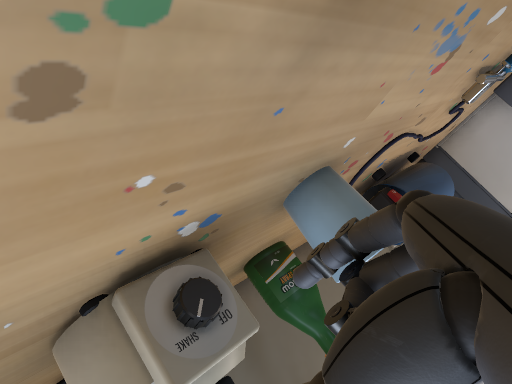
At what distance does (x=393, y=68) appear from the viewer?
0.855 feet

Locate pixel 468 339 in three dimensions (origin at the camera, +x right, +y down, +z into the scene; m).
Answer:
(0.040, 0.028, 0.067)

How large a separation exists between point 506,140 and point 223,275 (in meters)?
0.76

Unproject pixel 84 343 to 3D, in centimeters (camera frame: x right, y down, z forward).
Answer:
(-11.7, 10.3, 24.2)

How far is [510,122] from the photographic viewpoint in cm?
74.4

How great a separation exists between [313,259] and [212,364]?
0.404ft

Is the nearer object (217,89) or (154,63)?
(154,63)

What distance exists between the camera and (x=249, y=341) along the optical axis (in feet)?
1.86

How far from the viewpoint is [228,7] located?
118 millimetres

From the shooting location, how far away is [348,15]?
167 millimetres

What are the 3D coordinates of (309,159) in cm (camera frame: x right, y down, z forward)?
(4.6, -2.8, 30.8)

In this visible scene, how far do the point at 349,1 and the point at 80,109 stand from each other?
123 millimetres

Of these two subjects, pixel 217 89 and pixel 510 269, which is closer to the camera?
pixel 510 269

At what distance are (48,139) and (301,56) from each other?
0.12m

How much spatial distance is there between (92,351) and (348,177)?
36.4 centimetres

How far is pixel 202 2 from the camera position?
0.11 meters

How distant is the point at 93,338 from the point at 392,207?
21.8 cm

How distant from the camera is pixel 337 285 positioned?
731 millimetres

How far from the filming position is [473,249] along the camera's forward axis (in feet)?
0.25

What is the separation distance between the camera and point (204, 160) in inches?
7.52

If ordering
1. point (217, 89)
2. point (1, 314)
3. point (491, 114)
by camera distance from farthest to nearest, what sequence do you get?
point (491, 114)
point (1, 314)
point (217, 89)

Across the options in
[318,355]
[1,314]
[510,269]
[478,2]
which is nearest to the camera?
[510,269]

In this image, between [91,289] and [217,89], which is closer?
[217,89]
